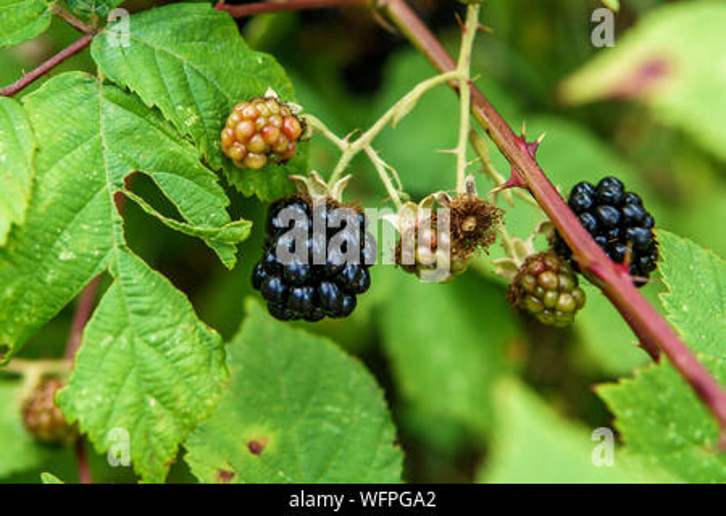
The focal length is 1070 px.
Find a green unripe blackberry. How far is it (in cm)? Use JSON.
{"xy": [547, 289], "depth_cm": 18.1}
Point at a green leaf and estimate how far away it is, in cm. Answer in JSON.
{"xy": [144, 368], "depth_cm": 17.8}
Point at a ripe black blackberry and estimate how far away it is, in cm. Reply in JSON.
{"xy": [313, 260], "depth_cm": 17.9}
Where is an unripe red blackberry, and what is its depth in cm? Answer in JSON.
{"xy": [260, 133], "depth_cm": 18.1}
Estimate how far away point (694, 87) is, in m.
0.236
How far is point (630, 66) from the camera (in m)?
0.246
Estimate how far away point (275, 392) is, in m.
0.215
